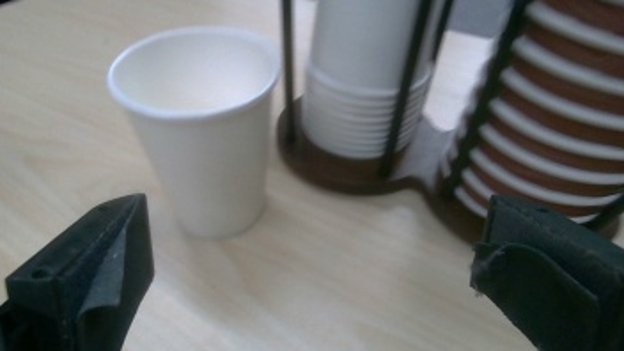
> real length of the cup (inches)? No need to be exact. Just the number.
4
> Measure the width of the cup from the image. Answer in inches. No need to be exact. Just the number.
2
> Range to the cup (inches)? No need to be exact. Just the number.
6
